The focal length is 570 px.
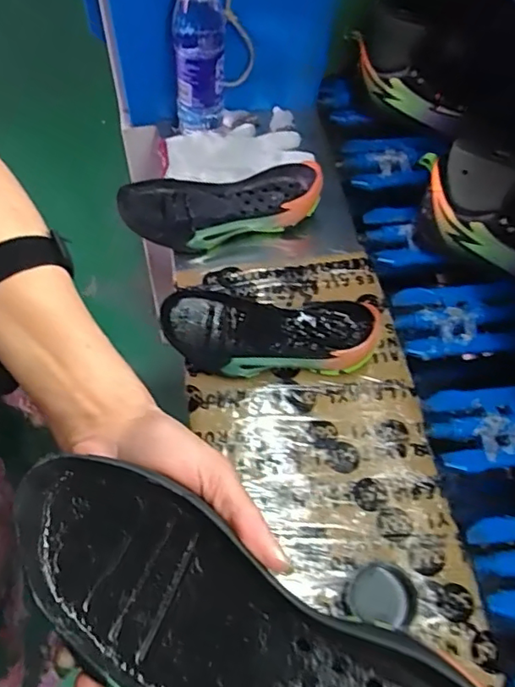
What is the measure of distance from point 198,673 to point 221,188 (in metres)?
0.591

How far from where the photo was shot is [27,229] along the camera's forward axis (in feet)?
1.074

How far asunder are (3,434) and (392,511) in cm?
36.6

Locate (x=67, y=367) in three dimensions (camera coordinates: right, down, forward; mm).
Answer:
(-105, 14, 306)

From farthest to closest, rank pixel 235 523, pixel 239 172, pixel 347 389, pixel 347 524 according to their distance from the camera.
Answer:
pixel 239 172
pixel 347 389
pixel 347 524
pixel 235 523

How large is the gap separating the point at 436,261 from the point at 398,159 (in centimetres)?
17.9

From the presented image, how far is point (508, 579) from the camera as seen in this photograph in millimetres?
572

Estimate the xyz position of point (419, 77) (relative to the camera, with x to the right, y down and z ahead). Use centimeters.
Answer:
(21.5, -35.5, 80.8)

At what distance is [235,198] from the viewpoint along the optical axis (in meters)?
0.732

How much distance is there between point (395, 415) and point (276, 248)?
0.863ft

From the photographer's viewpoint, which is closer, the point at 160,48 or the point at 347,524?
the point at 347,524

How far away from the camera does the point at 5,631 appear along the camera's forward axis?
400mm

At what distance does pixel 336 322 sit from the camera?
0.640m

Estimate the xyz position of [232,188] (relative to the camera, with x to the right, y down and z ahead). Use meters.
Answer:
(-0.034, -0.194, 0.729)

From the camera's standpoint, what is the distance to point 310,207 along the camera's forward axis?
2.362 ft

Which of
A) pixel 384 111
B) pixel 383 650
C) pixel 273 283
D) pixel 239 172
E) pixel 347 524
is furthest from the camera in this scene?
pixel 384 111

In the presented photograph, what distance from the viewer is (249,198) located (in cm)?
73.6

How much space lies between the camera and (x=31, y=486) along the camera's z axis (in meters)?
0.257

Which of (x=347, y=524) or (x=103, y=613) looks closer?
(x=103, y=613)

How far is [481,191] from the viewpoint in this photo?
0.675 metres

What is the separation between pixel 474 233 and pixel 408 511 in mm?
339

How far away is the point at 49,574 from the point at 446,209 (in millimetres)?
611
